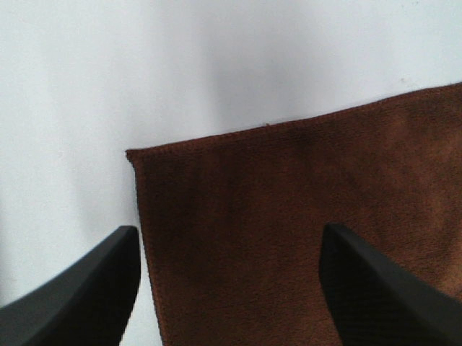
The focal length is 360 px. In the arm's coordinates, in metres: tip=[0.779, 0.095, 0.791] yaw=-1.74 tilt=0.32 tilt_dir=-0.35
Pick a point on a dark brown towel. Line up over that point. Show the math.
Dark brown towel: at (236, 205)
Spot straight below the gripper: (219, 214)
Error right in the image ≈ 0.008 m
Error up in the image ≈ 0.004 m
Image right, in the arm's axes = (cos(yaw), sin(yaw)) = (cos(-1.74), sin(-1.74)) = (-0.168, -0.986)
Image up, in the arm's axes = (-sin(yaw), cos(yaw)) = (0.986, -0.168)
Move = error right × image right + error up × image up = 0.008 × (-0.168, -0.986) + 0.004 × (0.986, -0.168) = (0.003, -0.009) m
Goal = tip + move = (0.779, 0.095) + (0.003, -0.009) = (0.782, 0.086) m
Distance to move = √(0.003² + (-0.009)²) = 0.009 m
Already lined up (within 0.02 m)? 0.009 < 0.02, so yes
